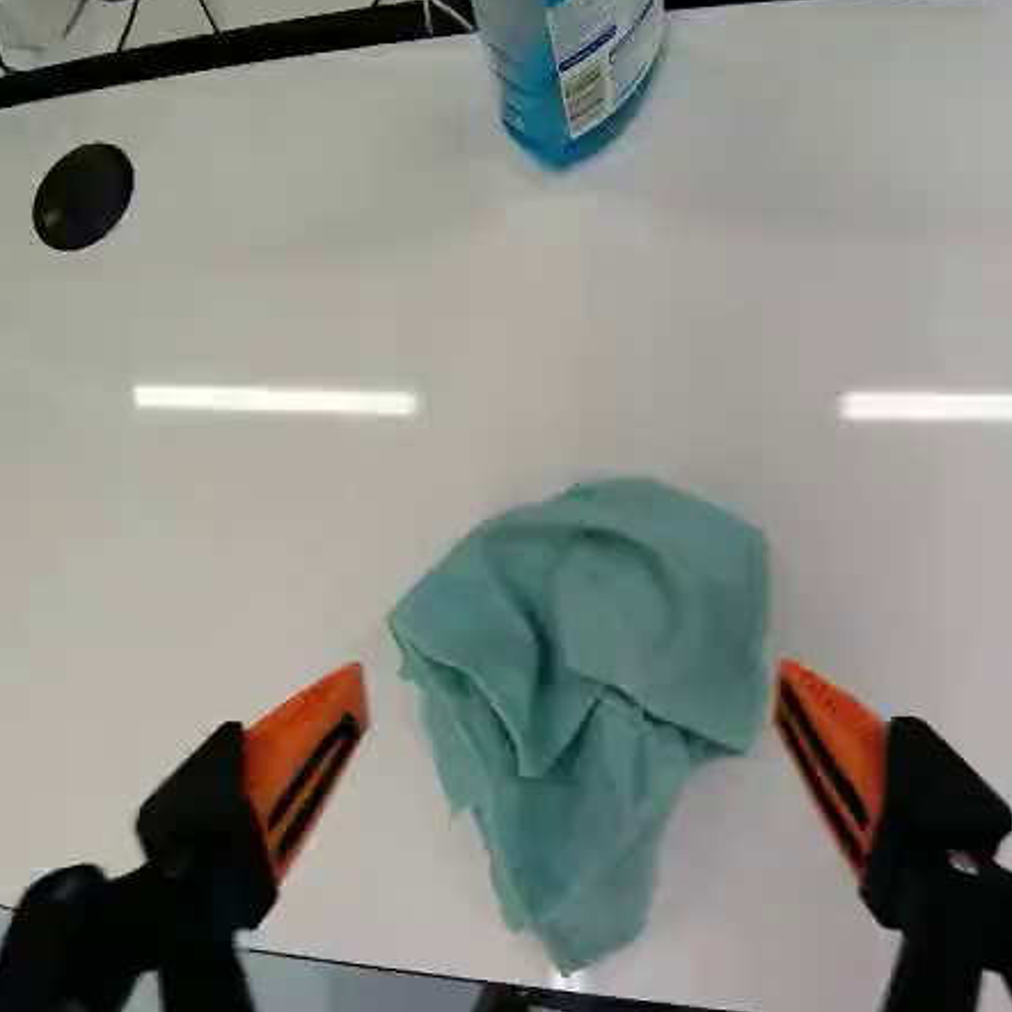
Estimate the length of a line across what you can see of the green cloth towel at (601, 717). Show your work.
Actual size ≈ 18.3 cm
Endpoints: (440, 779), (761, 657)
Size in the image = sqrt((761 - 440)^2 + (779 - 657)^2) = 343 px
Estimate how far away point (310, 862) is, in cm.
31.2
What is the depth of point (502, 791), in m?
0.268
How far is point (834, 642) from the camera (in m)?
0.291
